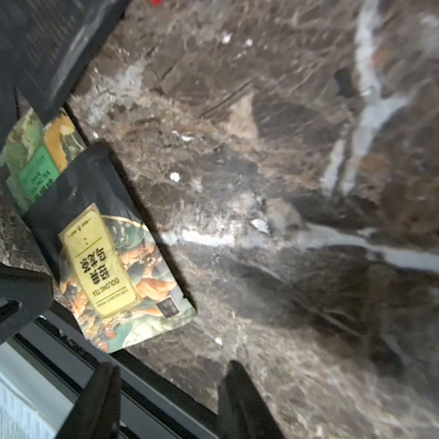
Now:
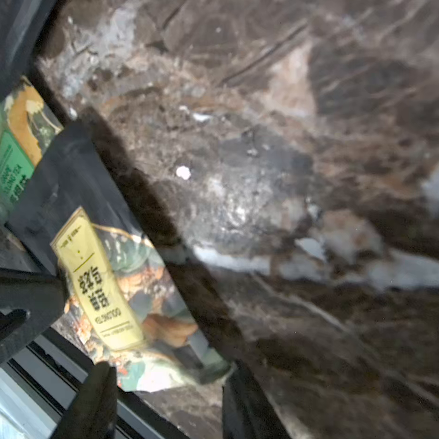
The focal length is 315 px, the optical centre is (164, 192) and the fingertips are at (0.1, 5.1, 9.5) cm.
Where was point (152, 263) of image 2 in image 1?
[146, 241]
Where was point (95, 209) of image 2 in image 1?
[107, 204]
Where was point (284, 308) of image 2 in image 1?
[245, 271]
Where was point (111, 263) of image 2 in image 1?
[115, 243]
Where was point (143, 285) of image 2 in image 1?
[139, 257]
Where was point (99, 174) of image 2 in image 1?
[113, 179]
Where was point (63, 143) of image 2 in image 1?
[86, 157]
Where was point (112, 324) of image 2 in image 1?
[109, 292]
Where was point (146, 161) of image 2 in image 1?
[148, 169]
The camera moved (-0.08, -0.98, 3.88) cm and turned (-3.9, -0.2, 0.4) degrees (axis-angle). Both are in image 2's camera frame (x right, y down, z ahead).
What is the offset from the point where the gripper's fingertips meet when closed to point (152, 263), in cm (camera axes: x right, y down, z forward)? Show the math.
Match in image 1: (146, 241)
Lens distortion: small
Corrected for the turn = (146, 241) rotated by (3.9, 0.2, -0.4) degrees = (148, 219)
Disparity in y = 219 - 263 = -44 px
Pixels from centre = 219 - 192 = 27 px
Depth = (focal length * move down - pixels from centre * move ahead) / disparity = (315 * (-0.98) - 27 * 3.88) / (-44) = (-308.7 - 104.76) / (-44) = -413.46 / (-44) = 9.4 cm
Right of the camera = (x - centre x) * depth / focal length = (152 - 164) * 9.4 / 315 = -0.4 cm
Down from the camera = (y - centre y) * depth / focal length = (263 - 192) * 9.4 / 315 = 2.1 cm
Offset = (right, down, depth) - fingertips = (-0.4, 2.1, 9.4) - (0.1, 5.1, 9.5) = (-0.5, -3.0, -0.1) cm
If I closed now, would that point be between the fingertips? no
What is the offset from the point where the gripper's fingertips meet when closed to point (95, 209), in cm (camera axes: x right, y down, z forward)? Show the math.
Match in image 1: (107, 204)
Lens distortion: small
Corrected for the turn = (107, 204) rotated by (3.9, 0.2, -0.4) degrees = (108, 183)
Disparity in y = 183 - 209 = -26 px
Pixels from centre = 183 - 192 = -9 px
Depth = (focal length * move down - pixels from centre * move ahead) / disparity = (315 * (-0.98) - (-9) * 3.88) / (-26) = (-308.7 - (-34.92)) / (-26) = -273.78 / (-26) = 10.5 cm
Right of the camera = (x - centre x) * depth / focal length = (95 - 164) * 10.5 / 315 = -2.3 cm
Down from the camera = (y - centre y) * depth / focal length = (209 - 192) * 10.5 / 315 = 0.6 cm
Offset = (right, down, depth) - fingertips = (-2.3, 0.6, 10.5) - (0.1, 5.1, 9.5) = (-2.4, -4.5, 1.0) cm
If I closed now, would that point be between the fingertips? no
